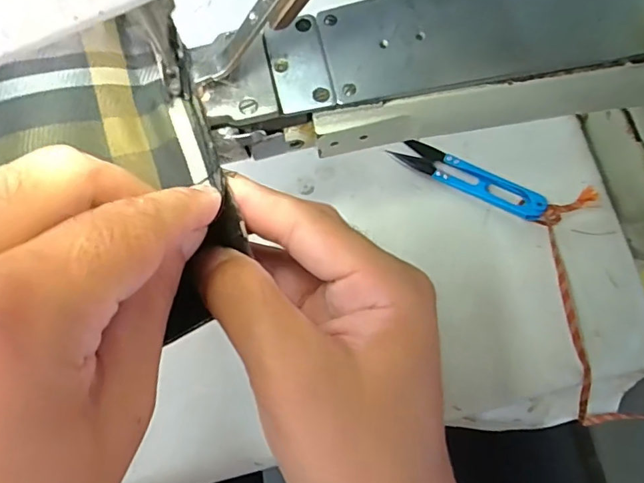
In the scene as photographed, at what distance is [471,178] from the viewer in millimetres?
328

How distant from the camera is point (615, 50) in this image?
202mm

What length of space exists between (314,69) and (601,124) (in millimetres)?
213

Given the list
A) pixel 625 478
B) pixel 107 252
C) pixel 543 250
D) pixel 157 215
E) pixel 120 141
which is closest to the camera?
pixel 107 252

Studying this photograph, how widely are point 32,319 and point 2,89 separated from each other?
113mm

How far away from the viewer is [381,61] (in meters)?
0.207

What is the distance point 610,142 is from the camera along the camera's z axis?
319 mm

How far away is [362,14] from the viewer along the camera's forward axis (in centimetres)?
21.4

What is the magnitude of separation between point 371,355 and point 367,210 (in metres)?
0.170

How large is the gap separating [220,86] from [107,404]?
123 mm

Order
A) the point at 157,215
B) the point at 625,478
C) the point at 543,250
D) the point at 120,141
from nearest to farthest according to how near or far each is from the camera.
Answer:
the point at 157,215
the point at 120,141
the point at 543,250
the point at 625,478

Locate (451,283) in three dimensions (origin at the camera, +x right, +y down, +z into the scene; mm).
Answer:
(79, 25, 318)

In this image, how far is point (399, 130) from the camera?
22.3 cm

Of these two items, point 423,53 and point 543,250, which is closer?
point 423,53

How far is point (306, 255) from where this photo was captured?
0.190 meters

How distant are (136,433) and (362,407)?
0.064 meters

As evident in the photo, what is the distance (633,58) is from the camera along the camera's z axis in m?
0.203

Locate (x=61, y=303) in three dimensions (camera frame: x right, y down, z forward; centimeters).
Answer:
(-5.3, 1.3, 11.1)

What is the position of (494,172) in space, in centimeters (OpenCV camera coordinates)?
(11.0, -4.4, 33.2)

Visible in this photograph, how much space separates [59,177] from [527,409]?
0.308 meters

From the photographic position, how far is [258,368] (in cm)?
16.5

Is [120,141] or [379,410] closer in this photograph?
[379,410]

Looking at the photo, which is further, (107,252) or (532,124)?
(532,124)
